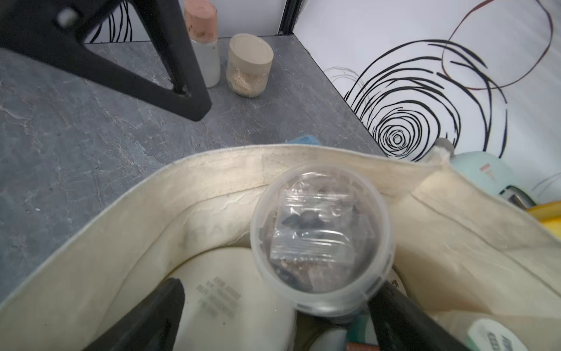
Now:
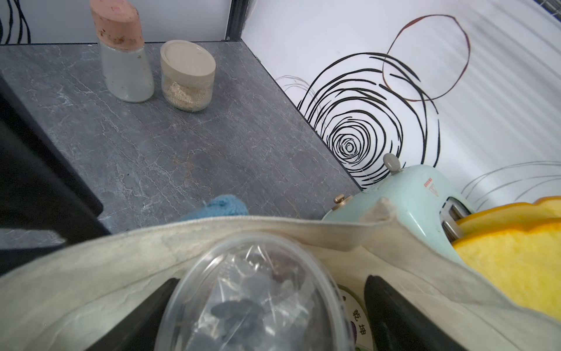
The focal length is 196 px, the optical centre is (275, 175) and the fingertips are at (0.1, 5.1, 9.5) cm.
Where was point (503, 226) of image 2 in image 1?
out of view
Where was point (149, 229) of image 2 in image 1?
[257, 146]
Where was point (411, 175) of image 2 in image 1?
[466, 158]
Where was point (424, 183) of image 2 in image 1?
[480, 168]
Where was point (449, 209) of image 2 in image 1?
[509, 197]
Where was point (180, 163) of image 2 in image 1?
[238, 140]
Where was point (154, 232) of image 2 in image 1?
[260, 148]
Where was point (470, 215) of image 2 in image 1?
[533, 206]
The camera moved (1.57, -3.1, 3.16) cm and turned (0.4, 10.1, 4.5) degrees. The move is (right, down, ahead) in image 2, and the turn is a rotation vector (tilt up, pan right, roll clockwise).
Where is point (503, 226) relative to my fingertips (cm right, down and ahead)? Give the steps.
Match in image 1: out of view, so can't triangulate
Depth by eye ≈ 18.4 cm
Right of the camera ≈ 21.5 cm
Down from the camera ≈ 4.5 cm
Offset = (right, down, depth) - fingertips = (21.5, 4.5, 18.4) - (0.1, 5.1, 9.5) = (21.4, -0.6, 8.9) cm
Between the fingers? no
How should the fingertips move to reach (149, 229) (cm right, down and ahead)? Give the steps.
Match in image 1: (257, 146)
Lens distortion: small, but non-square pixels can throw off triangulation
Depth by eye ≈ 7.6 cm
Right of the camera = (x - centre x) × depth / focal length = (149 - 275) × 7.6 / 196 = -4.9 cm
Down from the camera = (y - centre y) × depth / focal length = (229 - 175) × 7.6 / 196 = 2.1 cm
Offset = (right, down, depth) - fingertips = (-4.9, 2.1, 7.6) - (0.1, 5.1, 9.5) = (-5.0, -3.0, -1.9) cm
Between the fingers? no
